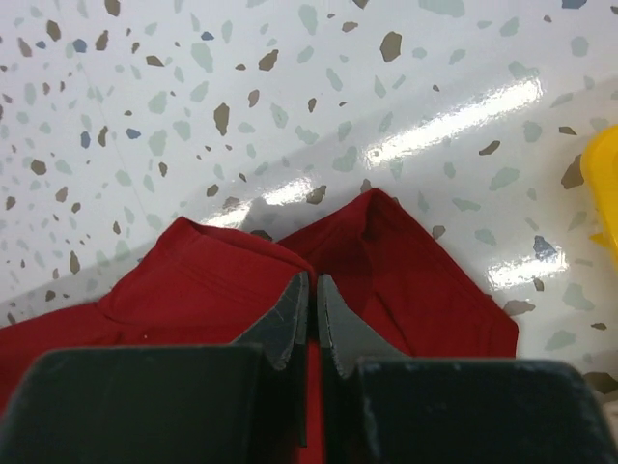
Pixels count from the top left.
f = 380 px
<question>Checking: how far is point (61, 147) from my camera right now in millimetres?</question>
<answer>364 millimeters</answer>
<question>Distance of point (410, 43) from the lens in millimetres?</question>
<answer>253 millimeters</answer>
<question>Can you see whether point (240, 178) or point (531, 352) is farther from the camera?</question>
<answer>point (240, 178)</answer>
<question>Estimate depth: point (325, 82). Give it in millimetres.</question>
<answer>275 millimeters</answer>
